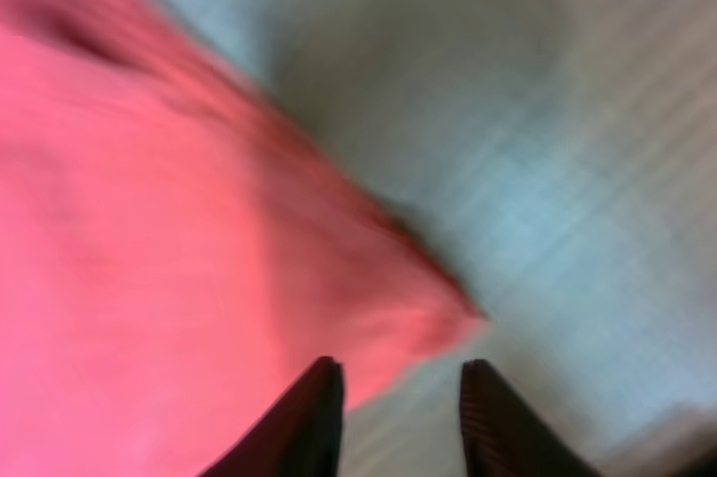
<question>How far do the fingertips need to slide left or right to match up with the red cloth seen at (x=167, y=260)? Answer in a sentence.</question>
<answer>The off-center distance of the red cloth seen at (x=167, y=260) from the gripper centerline is 7.5 centimeters left.</answer>
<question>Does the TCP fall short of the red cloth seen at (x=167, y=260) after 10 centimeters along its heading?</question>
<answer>No.</answer>
